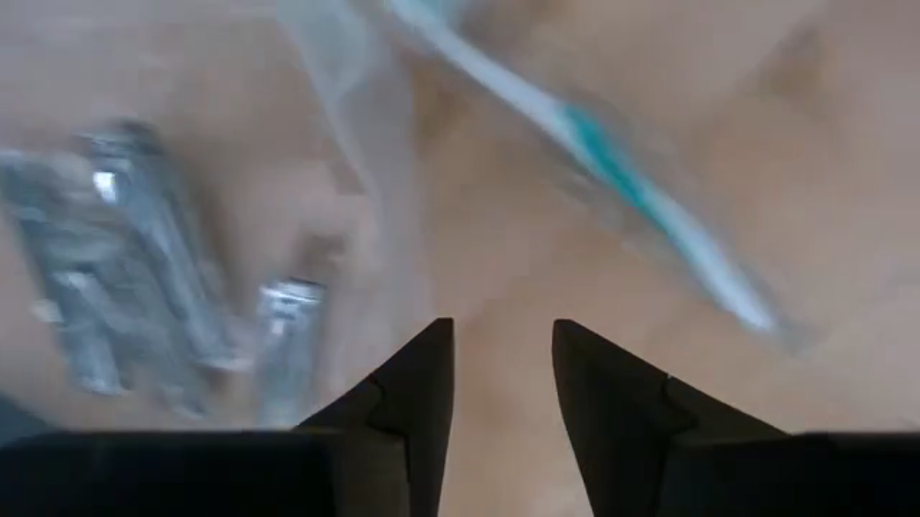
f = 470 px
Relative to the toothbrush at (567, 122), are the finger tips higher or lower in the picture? lower
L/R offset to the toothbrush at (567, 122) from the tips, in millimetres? right by 18 mm
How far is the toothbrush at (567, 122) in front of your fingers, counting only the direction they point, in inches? 1.5 in
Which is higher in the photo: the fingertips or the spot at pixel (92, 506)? the fingertips
